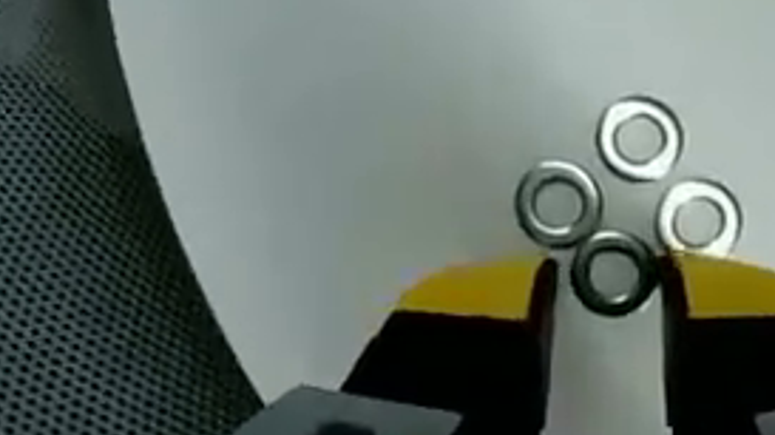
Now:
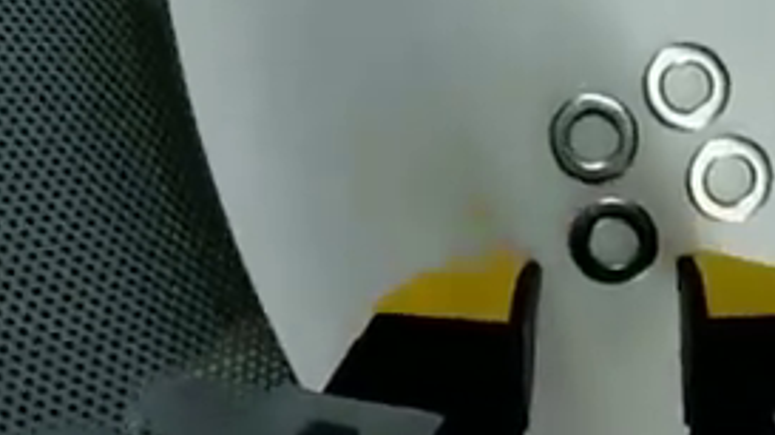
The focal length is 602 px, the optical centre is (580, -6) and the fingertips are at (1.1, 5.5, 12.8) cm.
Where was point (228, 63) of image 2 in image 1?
[206, 181]
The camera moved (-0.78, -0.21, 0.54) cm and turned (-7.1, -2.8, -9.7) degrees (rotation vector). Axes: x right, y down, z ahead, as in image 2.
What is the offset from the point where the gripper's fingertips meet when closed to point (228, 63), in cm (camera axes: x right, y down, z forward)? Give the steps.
In image 1: (206, 181)
Lens distortion: too large to triangulate
Depth by eye ≈ 13.4 cm
Right of the camera ≈ -9.0 cm
Down from the camera ≈ 1.8 cm
From the fingertips = (right, down, depth) − fingertips = (-9.0, 1.8, 13.4) − (1.1, 5.5, 12.8) = (-10.1, -3.7, 0.6) cm
Would closing now pinch that exact spot? no
